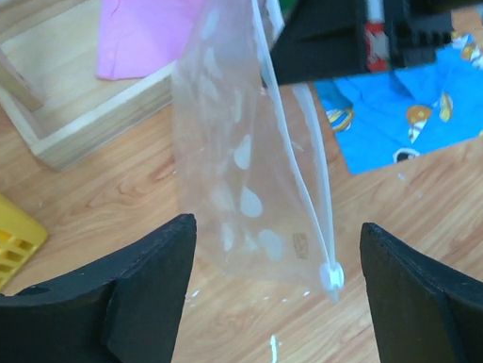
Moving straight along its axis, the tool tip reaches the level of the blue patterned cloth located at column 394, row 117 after 31 centimetres.
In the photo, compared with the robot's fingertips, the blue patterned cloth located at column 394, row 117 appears higher.
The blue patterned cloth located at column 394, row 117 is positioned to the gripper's right.
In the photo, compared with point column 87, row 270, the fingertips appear higher.
